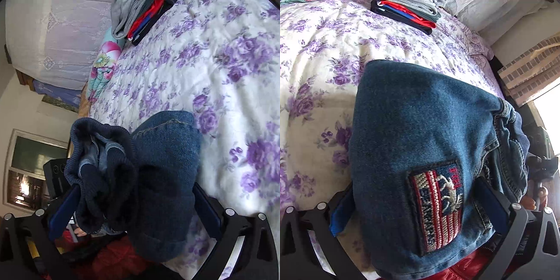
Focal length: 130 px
What distance is there between point column 78, row 86 and the rolled floral quilt seen at column 102, row 64 (mm)? Number only. 856
Next: point column 78, row 86 or the rolled floral quilt seen at column 102, row 64, which is closer to the camera? rolled floral quilt seen at column 102, row 64
Which is at less depth: point column 30, row 92 or point column 103, row 46? point column 103, row 46
